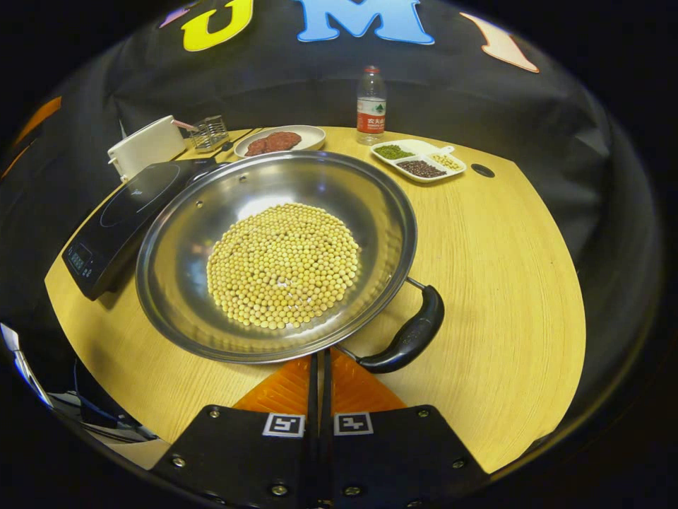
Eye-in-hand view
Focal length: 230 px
What's the range from the camera to the table @ (501,283)? Roughly is fine. Don't use digits. twenty-two centimetres
Ranking point (176,222) and point (222,365) by distance from the camera, which comes out farther? point (176,222)
Depth of point (319,88) from the viewer? Roughly is fine. Don't use digits. forty-five centimetres
Is point (213,293) farther from the camera than point (410,131), or is it the other way around? point (410,131)
